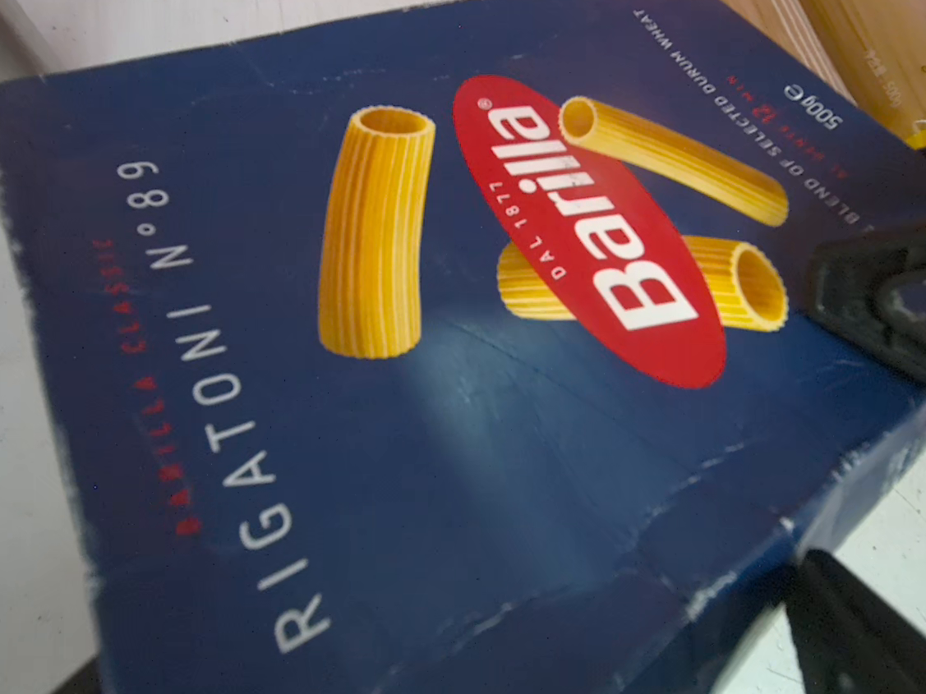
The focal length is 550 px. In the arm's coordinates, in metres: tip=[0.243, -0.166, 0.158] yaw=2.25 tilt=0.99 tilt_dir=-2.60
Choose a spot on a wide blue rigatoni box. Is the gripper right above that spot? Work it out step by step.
Wide blue rigatoni box: pixel (460, 413)
Going straight down, the gripper lands at: (508, 594)
Error right in the image: about -0.012 m
Error up in the image: about 0.024 m
Image right, in the arm's axes = (cos(yaw), sin(yaw)) = (cos(2.25), sin(2.25)) = (-0.628, 0.778)
Image up, in the arm's axes = (-sin(yaw), cos(yaw)) = (-0.778, -0.628)
Move = error right * image right + error up * image up = -0.012 * (-0.628, 0.778) + 0.024 * (-0.778, -0.628) = (-0.011, -0.024) m
Target = tip + move = (0.243, -0.166) + (-0.011, -0.024) = (0.232, -0.190) m
Length of the move = sqrt((-0.011)^2 + (-0.024)^2) = 0.026 m
Lined up (within 0.02 m)? 0.026 >= 0.02, so no
